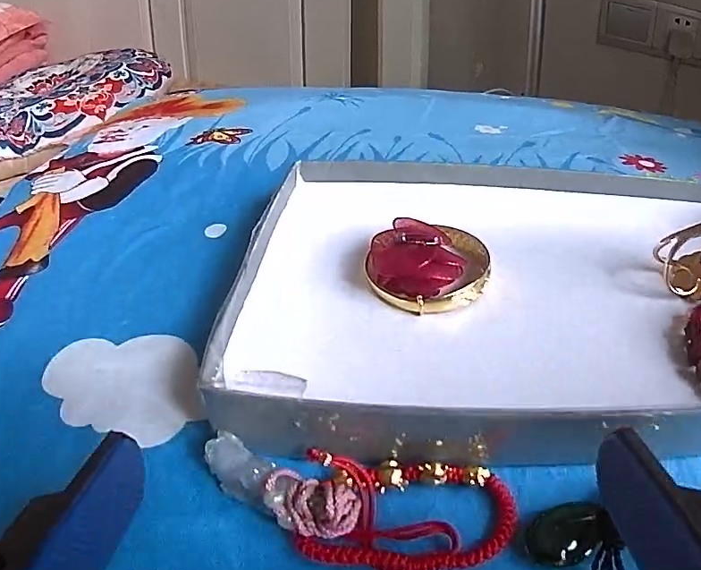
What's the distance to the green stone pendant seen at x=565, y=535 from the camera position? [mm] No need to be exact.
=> 145mm.
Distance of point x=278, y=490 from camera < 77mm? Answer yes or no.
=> No.
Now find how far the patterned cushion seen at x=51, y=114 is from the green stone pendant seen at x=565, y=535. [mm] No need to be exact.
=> 695mm.
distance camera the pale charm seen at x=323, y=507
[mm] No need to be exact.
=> 145mm.
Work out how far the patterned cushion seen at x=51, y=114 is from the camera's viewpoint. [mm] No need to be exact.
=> 598mm.
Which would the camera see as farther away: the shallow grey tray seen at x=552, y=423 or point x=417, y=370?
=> Point x=417, y=370.
